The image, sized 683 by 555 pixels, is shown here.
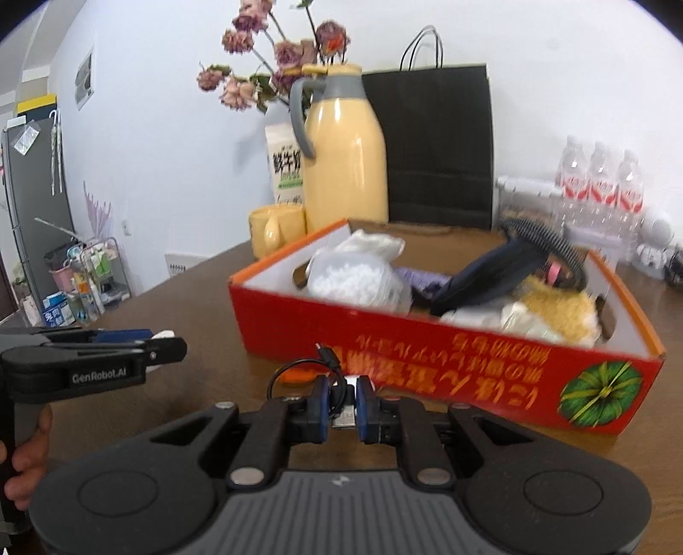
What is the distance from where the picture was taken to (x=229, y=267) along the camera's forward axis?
49.5cm

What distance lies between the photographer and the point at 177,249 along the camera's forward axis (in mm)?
1158

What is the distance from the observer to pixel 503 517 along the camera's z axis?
0.041 metres

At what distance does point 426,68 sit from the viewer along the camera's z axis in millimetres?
422

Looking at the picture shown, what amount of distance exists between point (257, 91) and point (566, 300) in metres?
0.635

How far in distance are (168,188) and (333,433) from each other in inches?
47.12

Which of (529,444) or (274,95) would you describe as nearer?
(529,444)

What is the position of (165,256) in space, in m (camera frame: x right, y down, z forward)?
(-0.772, -0.225, 1.218)

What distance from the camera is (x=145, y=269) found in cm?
136.9

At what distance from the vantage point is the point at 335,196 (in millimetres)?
458

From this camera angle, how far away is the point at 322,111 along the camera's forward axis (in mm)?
411

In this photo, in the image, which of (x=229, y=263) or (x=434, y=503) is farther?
(x=229, y=263)

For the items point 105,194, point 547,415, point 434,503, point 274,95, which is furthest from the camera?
point 105,194

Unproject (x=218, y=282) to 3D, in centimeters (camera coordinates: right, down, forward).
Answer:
(-18.4, -3.8, 44.4)

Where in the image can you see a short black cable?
[280,376]

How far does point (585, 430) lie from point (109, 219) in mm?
2018

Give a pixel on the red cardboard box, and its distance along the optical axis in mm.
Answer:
(427, 346), 187 mm

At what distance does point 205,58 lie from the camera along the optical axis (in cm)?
69.7

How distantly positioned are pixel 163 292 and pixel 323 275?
0.308m
